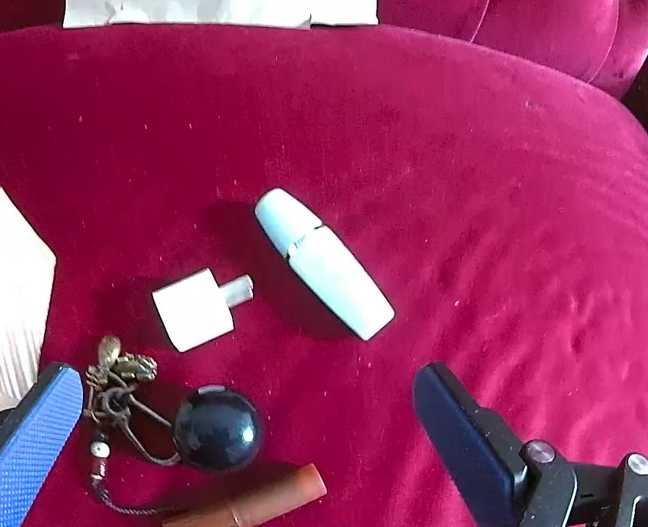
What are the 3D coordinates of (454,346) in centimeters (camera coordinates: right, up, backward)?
(7.3, -4.5, -21.3)

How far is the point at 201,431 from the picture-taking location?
0.14m

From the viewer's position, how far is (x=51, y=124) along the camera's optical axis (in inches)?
9.11

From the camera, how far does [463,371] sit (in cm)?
20.9

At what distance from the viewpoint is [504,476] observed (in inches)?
2.74

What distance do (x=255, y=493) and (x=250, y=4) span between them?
0.37 metres

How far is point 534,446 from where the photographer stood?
0.08m

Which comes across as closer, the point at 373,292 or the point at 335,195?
the point at 373,292

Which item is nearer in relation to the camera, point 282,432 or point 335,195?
point 282,432

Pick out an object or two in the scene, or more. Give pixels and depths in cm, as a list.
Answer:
- box (8, 293): 13.8 cm

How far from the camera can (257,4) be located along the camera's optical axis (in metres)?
0.31

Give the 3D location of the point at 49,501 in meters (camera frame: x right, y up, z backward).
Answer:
(-0.127, -0.120, -0.139)

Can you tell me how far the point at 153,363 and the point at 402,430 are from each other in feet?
0.42

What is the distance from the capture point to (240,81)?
0.27 m

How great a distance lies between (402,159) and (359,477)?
19.2cm

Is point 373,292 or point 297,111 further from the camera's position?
point 297,111

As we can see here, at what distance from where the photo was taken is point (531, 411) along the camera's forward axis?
207 millimetres

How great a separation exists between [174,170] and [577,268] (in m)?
0.28
